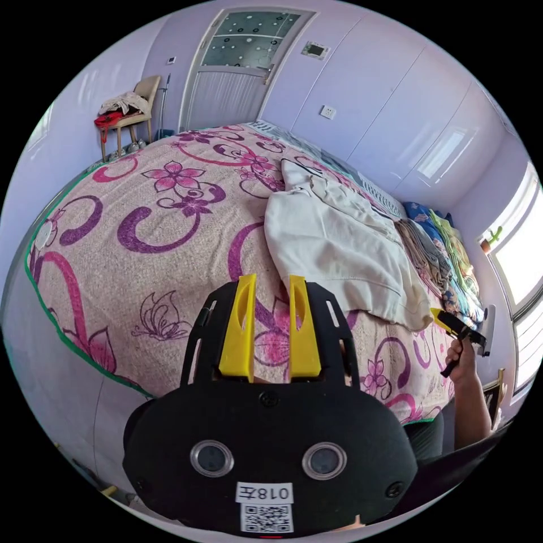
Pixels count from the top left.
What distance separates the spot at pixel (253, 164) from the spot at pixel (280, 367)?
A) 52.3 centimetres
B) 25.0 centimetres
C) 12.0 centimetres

A

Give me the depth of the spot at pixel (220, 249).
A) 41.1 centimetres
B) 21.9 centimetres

B

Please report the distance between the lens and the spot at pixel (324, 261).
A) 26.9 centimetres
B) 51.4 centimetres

A

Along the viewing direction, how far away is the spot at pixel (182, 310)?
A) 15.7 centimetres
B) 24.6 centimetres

A

